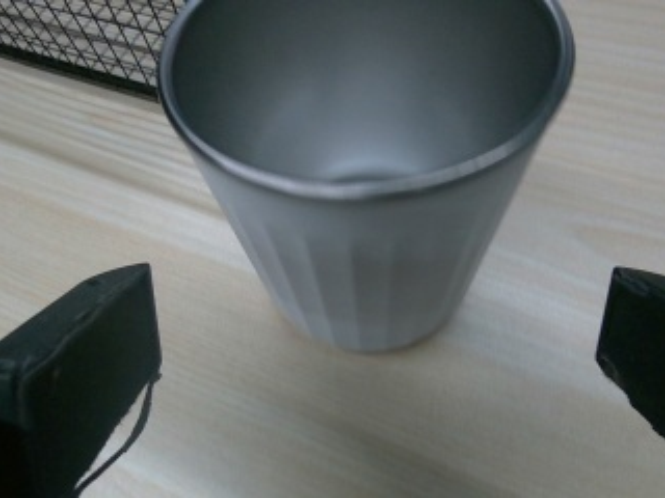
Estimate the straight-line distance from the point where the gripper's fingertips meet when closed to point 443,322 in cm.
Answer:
6.1

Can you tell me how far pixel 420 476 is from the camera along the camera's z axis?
0.146m

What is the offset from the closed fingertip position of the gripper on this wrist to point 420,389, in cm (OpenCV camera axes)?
(2.2, 4.1, 4.7)

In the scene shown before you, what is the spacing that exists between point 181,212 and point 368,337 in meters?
0.109

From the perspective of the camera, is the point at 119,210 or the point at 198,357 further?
the point at 119,210

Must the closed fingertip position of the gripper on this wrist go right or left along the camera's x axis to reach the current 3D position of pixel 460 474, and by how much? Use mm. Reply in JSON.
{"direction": "right", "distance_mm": 32}

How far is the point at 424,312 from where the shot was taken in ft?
0.452

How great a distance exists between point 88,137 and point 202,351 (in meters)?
0.138

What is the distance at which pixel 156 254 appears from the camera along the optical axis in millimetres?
195

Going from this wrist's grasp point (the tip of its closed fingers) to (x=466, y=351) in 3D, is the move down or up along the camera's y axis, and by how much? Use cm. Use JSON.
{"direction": "down", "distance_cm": 2.9}

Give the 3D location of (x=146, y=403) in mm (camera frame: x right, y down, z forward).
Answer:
(-68, 56, 164)

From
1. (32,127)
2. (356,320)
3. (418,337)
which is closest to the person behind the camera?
(356,320)

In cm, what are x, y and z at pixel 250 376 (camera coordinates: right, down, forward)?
(-3.0, 4.7, 16.6)

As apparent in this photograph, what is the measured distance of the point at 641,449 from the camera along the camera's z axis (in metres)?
0.144

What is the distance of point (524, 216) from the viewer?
19.1cm

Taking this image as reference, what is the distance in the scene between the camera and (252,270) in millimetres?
188

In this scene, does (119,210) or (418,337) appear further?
(119,210)

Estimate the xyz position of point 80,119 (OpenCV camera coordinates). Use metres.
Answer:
(-0.135, -0.070, 0.241)

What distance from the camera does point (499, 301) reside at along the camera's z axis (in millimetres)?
173

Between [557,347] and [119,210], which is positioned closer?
[557,347]

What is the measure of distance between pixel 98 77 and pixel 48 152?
0.054 meters

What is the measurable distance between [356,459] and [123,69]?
238mm

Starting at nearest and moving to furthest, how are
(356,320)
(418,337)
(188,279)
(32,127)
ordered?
1. (356,320)
2. (418,337)
3. (188,279)
4. (32,127)

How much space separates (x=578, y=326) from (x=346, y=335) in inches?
3.52

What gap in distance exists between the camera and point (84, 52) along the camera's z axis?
269 mm

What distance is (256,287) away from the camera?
0.184 meters
